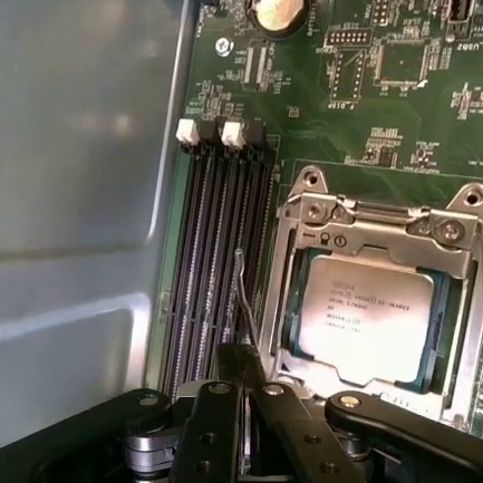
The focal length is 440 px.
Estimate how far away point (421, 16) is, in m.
0.154
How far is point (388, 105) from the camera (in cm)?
15.9
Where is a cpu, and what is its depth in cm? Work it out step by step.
Location: (361, 315)
Edge pixels: (301, 313), (426, 334)
Span in the image = √((426 - 301)² + (334 - 313)²) = 127 px
Actual span ≈ 4.3 cm
Depth = focal length · actual span / span in the image = 440 · 4.3 / 127 = 14.9 cm
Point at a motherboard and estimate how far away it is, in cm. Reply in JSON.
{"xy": [382, 75], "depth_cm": 16.0}
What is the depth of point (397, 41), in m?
0.158
